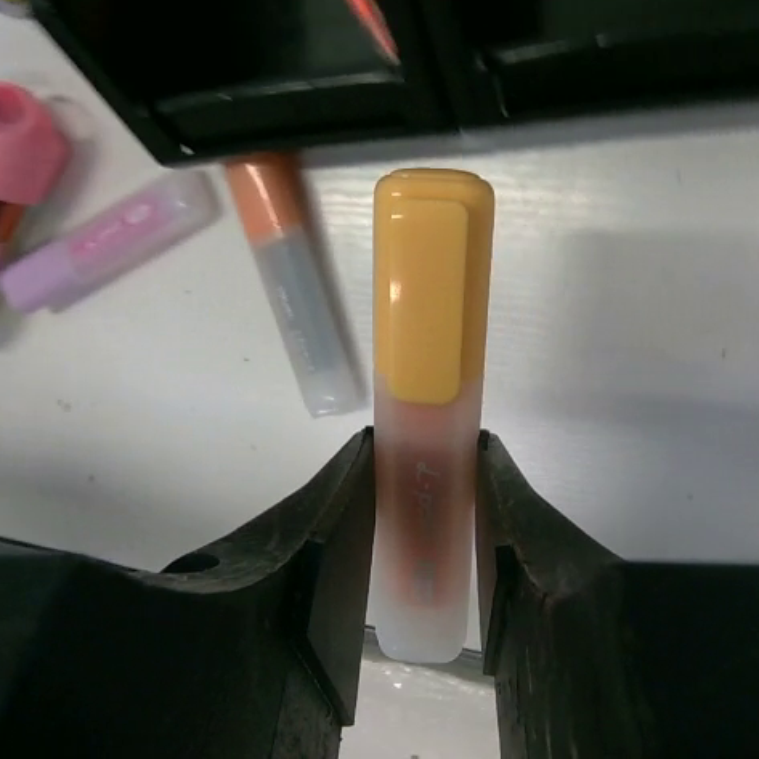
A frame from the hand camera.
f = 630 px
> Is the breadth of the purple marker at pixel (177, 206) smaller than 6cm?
Yep.
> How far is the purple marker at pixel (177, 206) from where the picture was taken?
~265mm.
